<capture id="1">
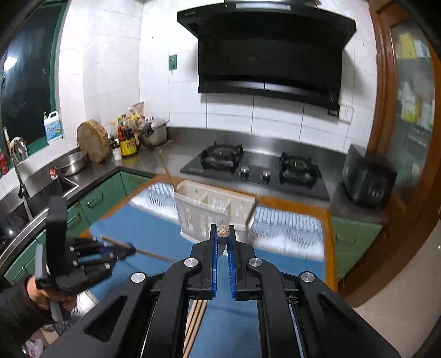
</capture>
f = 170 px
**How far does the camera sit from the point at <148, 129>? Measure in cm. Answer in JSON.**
{"value_cm": 103.2}

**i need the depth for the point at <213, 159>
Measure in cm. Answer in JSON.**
{"value_cm": 93.0}

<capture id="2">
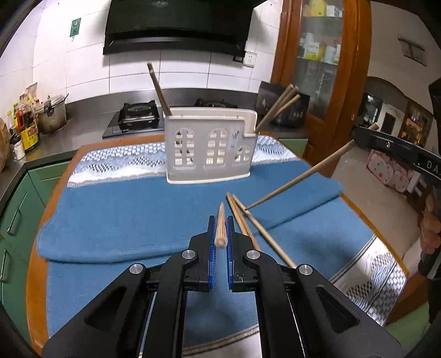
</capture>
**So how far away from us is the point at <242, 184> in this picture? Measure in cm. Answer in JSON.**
{"value_cm": 37.2}

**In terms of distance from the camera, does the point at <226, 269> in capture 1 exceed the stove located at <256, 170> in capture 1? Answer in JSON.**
{"value": false}

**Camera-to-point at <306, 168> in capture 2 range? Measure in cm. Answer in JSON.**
{"value_cm": 46.5}

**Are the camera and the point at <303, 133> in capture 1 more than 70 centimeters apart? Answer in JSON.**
{"value": true}

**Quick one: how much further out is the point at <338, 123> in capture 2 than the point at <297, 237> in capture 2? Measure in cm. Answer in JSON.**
{"value_cm": 51.1}

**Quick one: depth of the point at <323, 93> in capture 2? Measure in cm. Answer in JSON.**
{"value_cm": 84.6}

